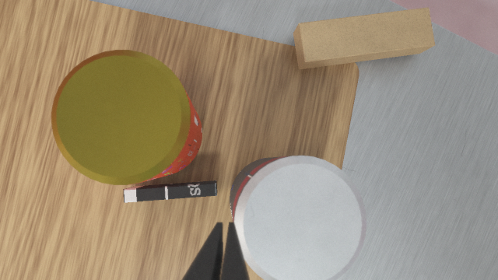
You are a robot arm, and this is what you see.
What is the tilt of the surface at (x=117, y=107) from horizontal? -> 0°
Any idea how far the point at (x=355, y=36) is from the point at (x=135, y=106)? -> 18.6 centimeters
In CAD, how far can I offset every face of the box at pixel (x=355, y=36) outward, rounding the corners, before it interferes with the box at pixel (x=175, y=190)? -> 11.2 centimeters
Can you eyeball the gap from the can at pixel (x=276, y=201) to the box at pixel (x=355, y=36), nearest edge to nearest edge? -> 7.5 centimeters
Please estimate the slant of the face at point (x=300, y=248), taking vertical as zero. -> 90°
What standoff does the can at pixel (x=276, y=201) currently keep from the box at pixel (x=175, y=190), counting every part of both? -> 1.0 centimeters
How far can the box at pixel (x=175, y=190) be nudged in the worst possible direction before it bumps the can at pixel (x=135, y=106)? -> 0.7 centimeters
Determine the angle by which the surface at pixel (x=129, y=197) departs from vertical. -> 88°
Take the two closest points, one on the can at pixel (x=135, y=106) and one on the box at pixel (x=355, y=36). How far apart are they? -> 9.0 centimeters
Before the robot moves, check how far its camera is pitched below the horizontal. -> 85°
